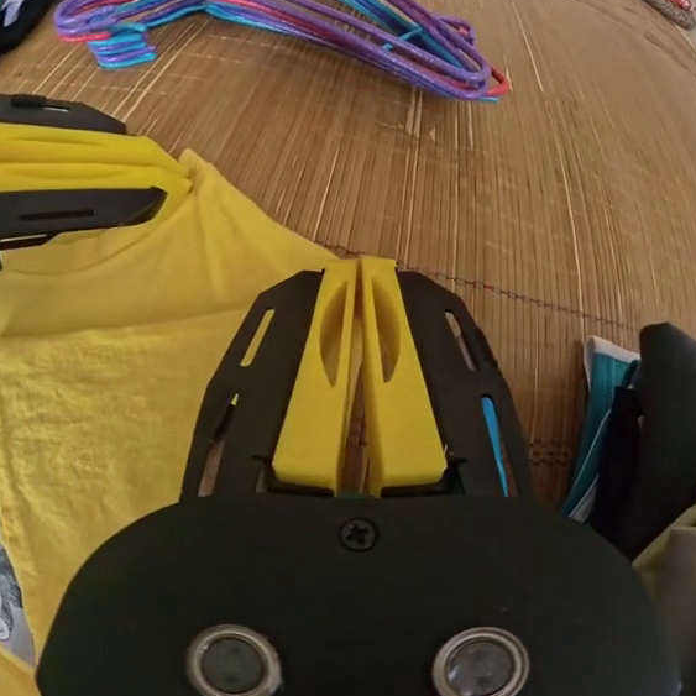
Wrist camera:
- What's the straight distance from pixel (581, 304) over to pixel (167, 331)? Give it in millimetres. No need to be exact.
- 254 mm.
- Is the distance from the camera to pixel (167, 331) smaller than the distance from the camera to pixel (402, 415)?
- Nope.
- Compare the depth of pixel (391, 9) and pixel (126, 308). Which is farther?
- Pixel (391, 9).
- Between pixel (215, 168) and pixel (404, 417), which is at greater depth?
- Pixel (215, 168).
